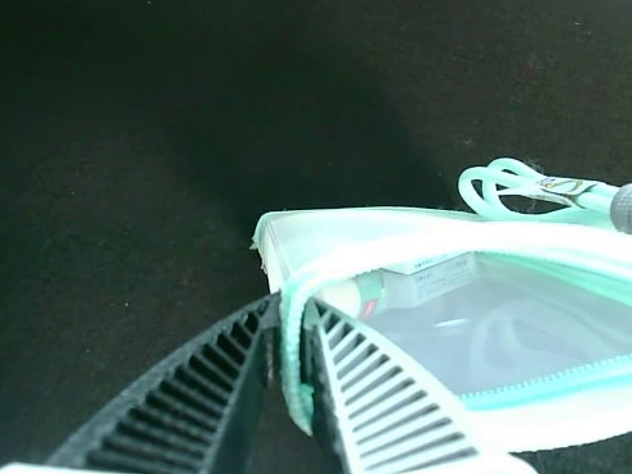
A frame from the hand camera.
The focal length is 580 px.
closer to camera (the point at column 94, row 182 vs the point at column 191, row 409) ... the point at column 191, row 409
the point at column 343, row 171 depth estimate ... 27.8 cm
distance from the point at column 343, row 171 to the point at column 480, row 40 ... 9.5 cm
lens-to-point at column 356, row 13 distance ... 28.4 cm
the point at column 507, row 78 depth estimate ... 28.3 cm
